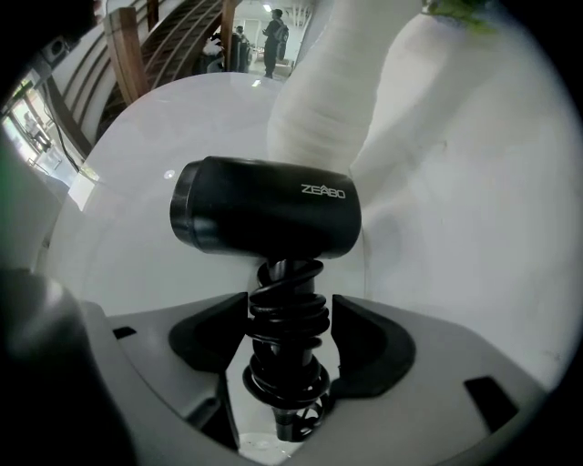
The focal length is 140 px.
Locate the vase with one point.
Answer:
(320, 100)

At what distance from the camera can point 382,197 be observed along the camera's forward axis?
0.507ft

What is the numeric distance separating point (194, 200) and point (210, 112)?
303mm

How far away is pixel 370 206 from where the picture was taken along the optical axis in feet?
0.568

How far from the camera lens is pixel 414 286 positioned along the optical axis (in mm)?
101

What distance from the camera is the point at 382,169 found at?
162 millimetres

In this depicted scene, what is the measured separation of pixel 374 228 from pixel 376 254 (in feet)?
0.107

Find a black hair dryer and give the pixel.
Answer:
[268, 217]

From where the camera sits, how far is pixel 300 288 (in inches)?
3.70

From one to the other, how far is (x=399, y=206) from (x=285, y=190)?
131mm

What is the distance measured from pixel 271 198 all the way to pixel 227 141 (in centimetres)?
21.3

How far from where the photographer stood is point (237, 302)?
93 millimetres

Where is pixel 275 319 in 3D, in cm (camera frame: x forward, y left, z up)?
(8.2, 1.0, -5.9)

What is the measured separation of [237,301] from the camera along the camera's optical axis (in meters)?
0.093

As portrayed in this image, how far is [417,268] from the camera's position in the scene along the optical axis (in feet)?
0.332

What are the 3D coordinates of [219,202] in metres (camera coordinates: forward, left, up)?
(0.078, 0.044, 0.017)
